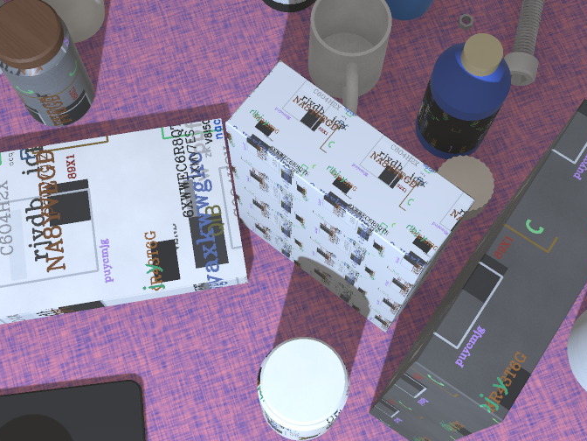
Input: Say the depth of the box seen at <339, 195>. (Unit: inches) A rough figure will do.
Output: 23 in
Input: The bottle seen at <463, 97> is how far from the camera, in inches? A rough figure will do.
Output: 28 in
Input: Camera distance of the surface at <352, 48>, in inches? A rough figure will do.
Output: 33 in
